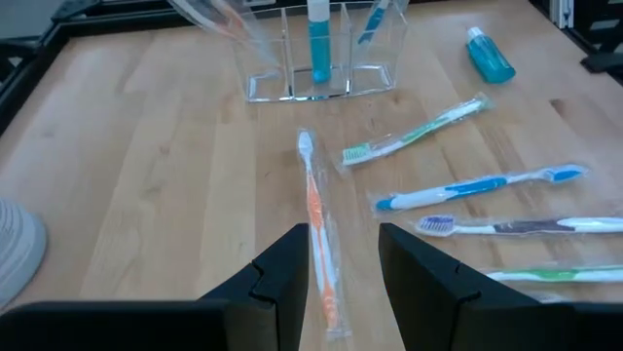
fingertips to the orange wrapped toothbrush at <318, 229> under 9in? True or false? True.
how far the teal tube at <318, 39> from gripper fingers
In inches, please. 11.4
